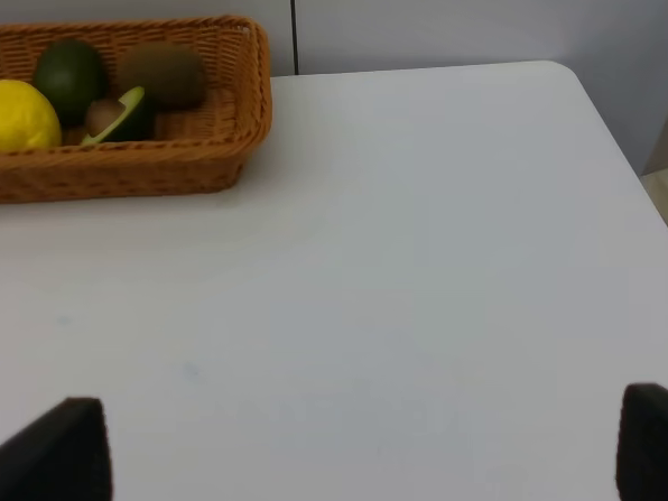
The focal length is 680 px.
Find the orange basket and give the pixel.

(129,166)

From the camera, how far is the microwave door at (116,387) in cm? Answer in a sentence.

This photo doesn't show any microwave door.

